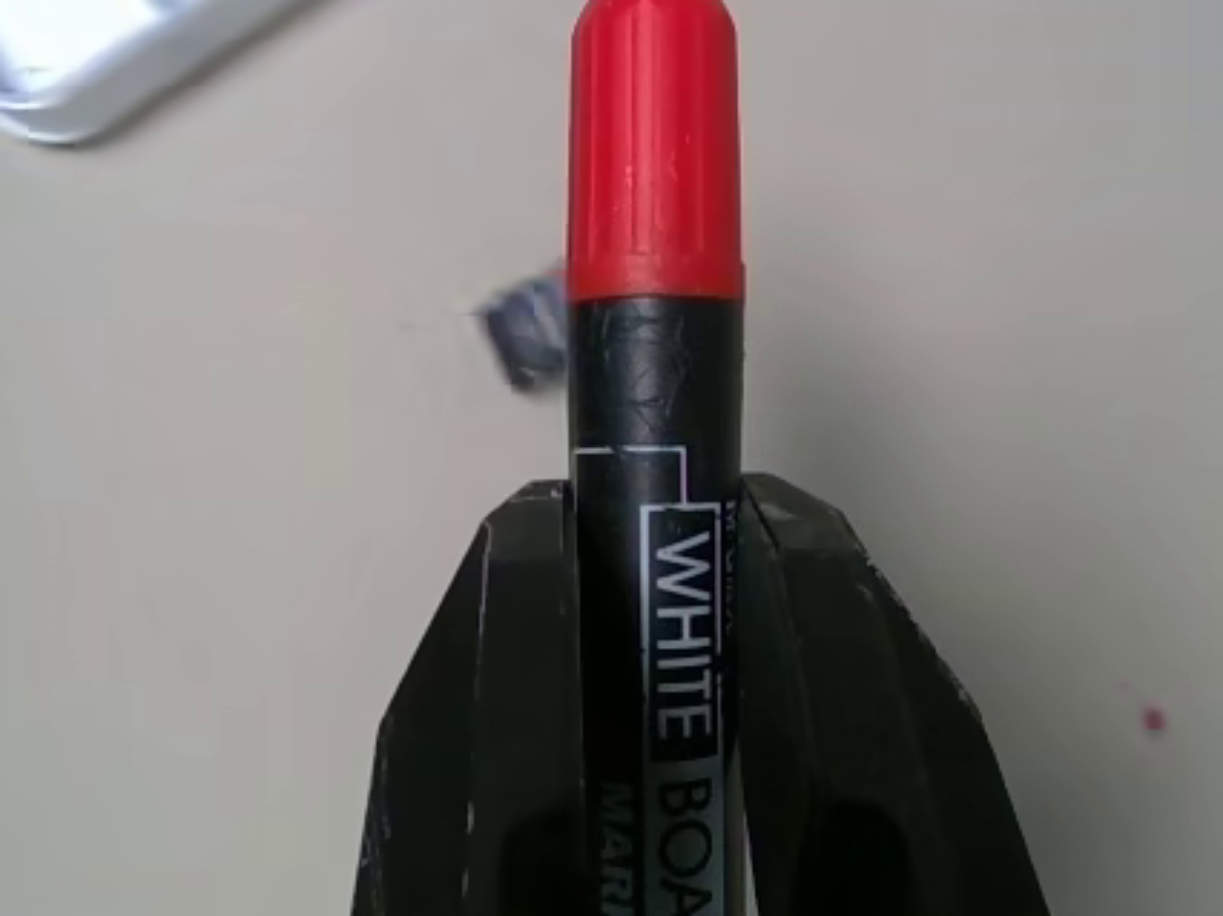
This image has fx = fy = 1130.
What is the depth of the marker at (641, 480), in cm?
10.8
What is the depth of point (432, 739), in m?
0.086
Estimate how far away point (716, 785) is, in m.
0.109
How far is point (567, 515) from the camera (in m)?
0.109
